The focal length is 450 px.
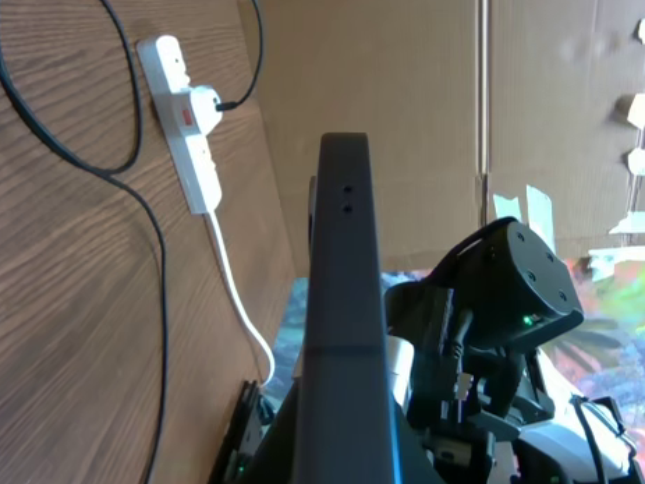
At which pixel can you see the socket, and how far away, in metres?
[187, 120], 0.506 metres

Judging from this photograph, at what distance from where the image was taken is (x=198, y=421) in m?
0.556

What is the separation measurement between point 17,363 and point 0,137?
153mm

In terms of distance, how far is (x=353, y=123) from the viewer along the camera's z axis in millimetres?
906

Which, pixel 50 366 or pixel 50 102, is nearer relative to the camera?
pixel 50 366

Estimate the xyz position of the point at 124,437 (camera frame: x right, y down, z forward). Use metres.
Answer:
(-0.177, 0.175, 0.416)

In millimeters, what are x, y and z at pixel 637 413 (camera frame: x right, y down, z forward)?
(867, 472, 1189)

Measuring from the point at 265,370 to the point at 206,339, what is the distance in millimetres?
236

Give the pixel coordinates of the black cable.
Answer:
(162, 308)

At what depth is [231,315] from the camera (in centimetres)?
68.4

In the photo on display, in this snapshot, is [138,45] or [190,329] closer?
[138,45]

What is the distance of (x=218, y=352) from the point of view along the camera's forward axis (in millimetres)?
625

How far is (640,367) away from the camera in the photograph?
1.115m

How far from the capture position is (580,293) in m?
1.031

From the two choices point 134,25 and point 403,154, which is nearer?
point 134,25

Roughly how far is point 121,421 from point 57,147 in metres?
0.242

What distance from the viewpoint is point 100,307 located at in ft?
1.318

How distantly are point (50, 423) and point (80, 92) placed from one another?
0.266 meters

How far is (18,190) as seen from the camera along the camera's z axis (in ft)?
1.075
